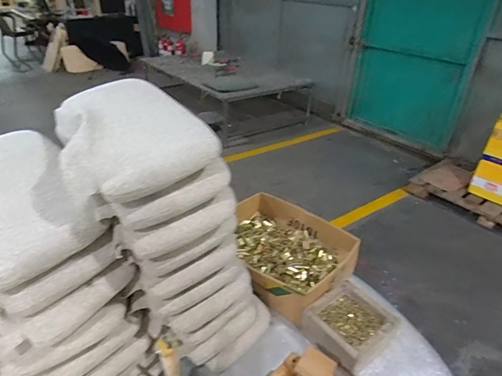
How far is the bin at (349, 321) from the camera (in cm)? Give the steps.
Endpoints: (319, 298), (383, 349)
Actual size ≈ 19.7 cm
Apparent size = sqrt((383 - 319)^2 + (349 - 298)^2) = 82 px
Focal length ≈ 360 px
Depth = focal length * actual size / apparent size = 360 * 19.7 / 82 = 86.5 cm
